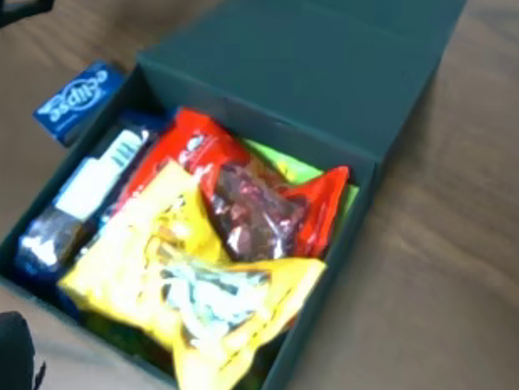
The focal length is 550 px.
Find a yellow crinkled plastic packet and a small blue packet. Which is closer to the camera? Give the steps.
Yellow crinkled plastic packet: pixel (157, 278), depth: about 34.3 cm
Small blue packet: pixel (64, 113), depth: about 45.9 cm
Compare the depths: 34.3 < 45.9
Closer: yellow crinkled plastic packet
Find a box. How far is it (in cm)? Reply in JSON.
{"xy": [306, 63], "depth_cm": 45.1}
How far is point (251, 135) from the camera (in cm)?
42.1
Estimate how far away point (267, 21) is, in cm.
49.8
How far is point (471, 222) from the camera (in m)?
0.426
